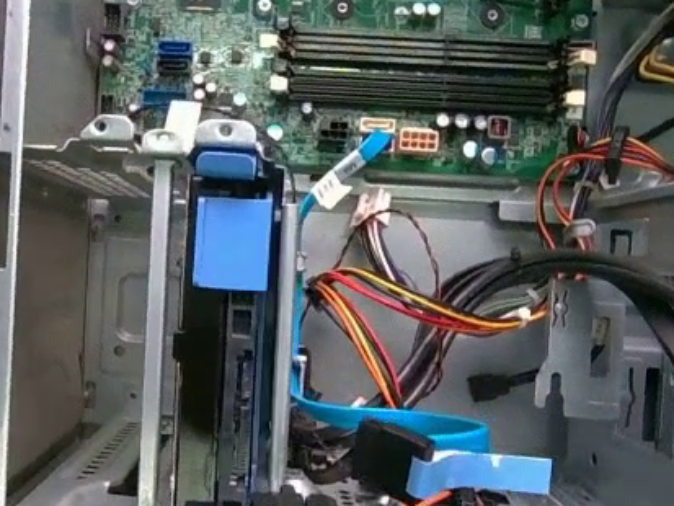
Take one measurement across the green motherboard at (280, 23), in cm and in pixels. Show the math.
Actual size ≈ 24.0 cm
Edge pixels: (109, 21), (593, 27)
Apparent size = √((593 - 109)² + (27 - 21)²) = 484 px
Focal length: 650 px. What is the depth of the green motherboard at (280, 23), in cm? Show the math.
Depth = focal length · actual size / apparent size = 650 · 24.0 / 484 = 32.2 cm
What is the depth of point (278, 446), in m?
0.195
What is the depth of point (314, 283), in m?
0.307
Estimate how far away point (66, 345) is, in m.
0.304
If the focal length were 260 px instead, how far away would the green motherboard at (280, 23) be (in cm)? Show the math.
Depth = focal length · actual size / apparent size = 260 · 24.0 / 484 = 12.9 cm
